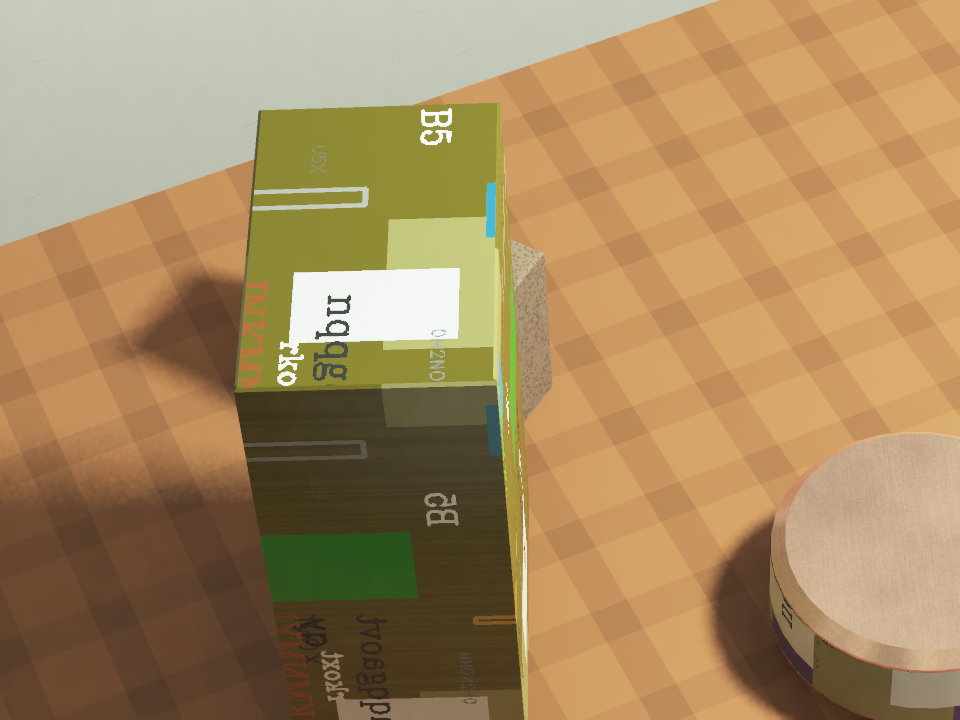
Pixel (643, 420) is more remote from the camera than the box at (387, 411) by 19.6 cm.
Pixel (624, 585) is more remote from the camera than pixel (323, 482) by 13.4 cm.
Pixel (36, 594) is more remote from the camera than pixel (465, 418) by 16.4 cm.
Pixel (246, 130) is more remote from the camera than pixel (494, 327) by 61.0 cm.
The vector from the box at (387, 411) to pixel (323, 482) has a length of 3.2 cm.
